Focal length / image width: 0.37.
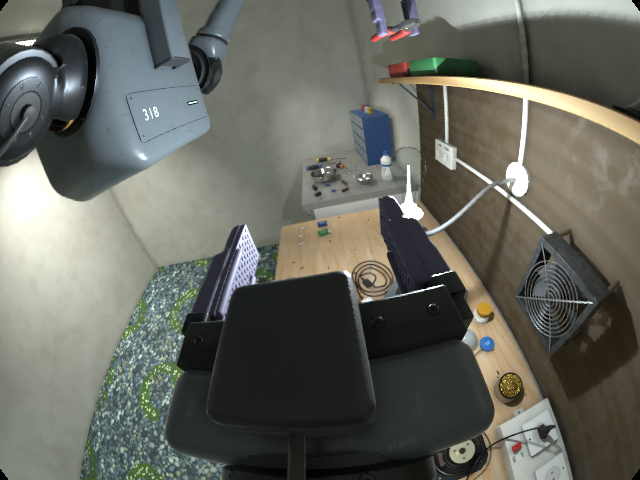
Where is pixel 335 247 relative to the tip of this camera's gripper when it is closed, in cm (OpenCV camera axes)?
(6.5, 3.8, 77.7)

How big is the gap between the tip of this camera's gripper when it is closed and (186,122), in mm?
325

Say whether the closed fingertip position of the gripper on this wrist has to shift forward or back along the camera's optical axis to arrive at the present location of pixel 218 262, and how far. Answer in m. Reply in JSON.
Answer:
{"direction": "back", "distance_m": 0.036}

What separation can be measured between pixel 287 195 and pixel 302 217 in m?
0.257

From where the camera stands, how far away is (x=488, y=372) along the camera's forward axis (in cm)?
41.9

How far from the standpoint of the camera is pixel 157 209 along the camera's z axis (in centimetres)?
197.5

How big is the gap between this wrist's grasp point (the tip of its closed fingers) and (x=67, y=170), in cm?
32.5

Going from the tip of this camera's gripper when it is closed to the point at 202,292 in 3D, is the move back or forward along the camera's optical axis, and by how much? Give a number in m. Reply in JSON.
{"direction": "back", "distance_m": 0.053}

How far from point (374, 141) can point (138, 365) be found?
2399 millimetres

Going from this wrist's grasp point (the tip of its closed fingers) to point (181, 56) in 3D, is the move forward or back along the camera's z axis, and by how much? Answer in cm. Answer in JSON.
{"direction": "forward", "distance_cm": 7.7}

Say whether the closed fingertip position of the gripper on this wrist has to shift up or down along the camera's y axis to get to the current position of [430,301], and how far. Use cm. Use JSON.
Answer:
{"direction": "down", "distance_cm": 2.7}

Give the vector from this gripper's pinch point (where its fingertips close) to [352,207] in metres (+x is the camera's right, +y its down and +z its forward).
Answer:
(0.161, -0.149, 0.975)

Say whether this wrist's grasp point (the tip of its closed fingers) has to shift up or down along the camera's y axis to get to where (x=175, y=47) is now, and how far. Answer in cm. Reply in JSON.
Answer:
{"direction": "up", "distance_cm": 27.0}

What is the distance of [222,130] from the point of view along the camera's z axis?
1.623 metres

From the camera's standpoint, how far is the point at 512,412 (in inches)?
12.33

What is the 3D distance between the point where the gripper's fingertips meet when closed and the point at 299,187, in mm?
1870

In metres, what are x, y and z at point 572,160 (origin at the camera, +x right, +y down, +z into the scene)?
(0.442, -0.139, 0.226)

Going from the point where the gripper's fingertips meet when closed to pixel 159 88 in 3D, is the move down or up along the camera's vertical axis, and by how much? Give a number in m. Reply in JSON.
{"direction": "up", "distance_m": 0.211}

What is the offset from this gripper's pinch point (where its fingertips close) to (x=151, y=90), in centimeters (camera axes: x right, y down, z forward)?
(-22.6, -19.6, 6.1)

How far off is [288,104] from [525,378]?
6.411ft
